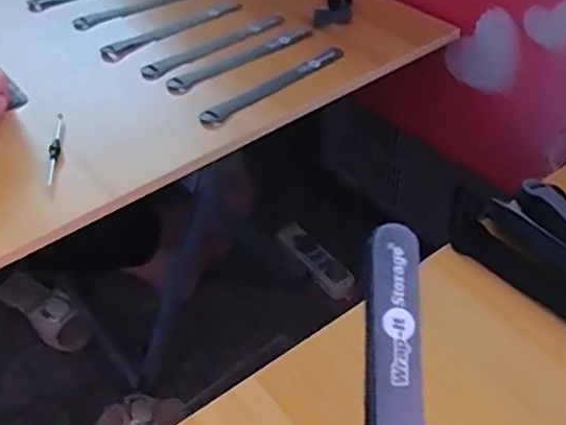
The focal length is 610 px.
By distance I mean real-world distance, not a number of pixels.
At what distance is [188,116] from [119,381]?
1.901 feet

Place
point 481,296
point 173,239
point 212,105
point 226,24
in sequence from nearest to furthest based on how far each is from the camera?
point 481,296, point 212,105, point 226,24, point 173,239

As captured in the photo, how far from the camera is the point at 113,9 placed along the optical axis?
0.854 m

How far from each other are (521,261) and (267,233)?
2.527 ft

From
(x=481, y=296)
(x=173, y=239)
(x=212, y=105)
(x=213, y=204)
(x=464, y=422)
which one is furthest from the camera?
(x=213, y=204)

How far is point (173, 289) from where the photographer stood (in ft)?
3.610

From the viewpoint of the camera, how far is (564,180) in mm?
624

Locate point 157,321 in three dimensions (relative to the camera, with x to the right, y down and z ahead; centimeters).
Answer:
(-22.0, 19.0, 105.8)

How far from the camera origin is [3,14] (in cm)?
99.3

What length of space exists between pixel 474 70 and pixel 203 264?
59.8 centimetres

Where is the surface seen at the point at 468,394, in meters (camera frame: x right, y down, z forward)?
(0.132, 0.130, 0.430)

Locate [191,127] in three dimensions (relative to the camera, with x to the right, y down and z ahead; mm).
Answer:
(-94, -87, 627)

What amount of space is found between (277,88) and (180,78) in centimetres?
11.5

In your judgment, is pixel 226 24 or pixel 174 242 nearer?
pixel 226 24

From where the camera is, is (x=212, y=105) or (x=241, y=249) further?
(x=241, y=249)

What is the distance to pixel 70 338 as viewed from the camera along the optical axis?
3.454 ft

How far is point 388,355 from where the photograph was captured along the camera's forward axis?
0.237 metres

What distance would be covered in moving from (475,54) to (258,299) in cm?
67.0

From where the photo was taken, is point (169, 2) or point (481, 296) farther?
point (169, 2)

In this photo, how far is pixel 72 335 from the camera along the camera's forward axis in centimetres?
105.4

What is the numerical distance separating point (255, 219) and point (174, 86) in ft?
1.840

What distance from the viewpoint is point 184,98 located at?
0.671 metres

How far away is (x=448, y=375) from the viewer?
1.429ft
